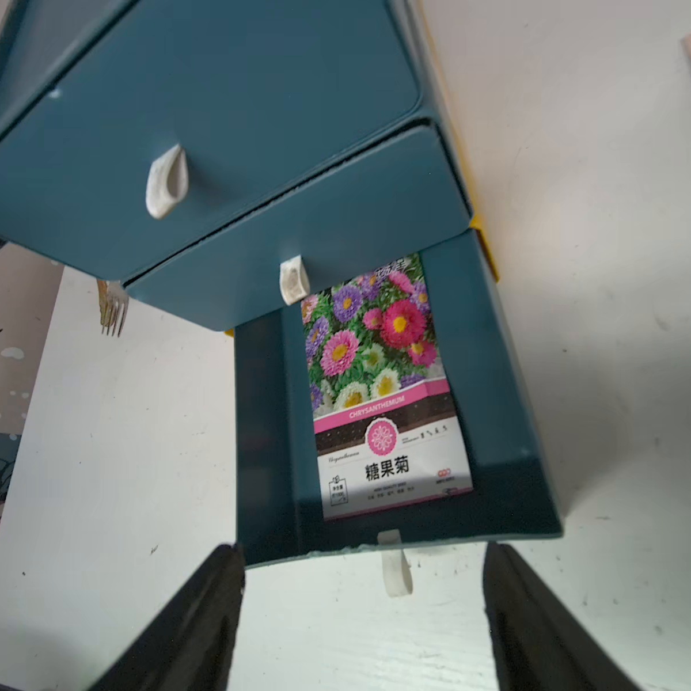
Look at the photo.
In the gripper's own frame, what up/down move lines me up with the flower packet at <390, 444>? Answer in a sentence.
Move the gripper 3.5 inches down.
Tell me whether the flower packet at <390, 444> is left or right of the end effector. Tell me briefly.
Going by the photo, right.
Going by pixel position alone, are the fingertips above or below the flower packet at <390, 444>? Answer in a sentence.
In the image, the fingertips are below the flower packet at <390, 444>.
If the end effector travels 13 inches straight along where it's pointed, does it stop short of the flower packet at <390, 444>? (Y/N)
N
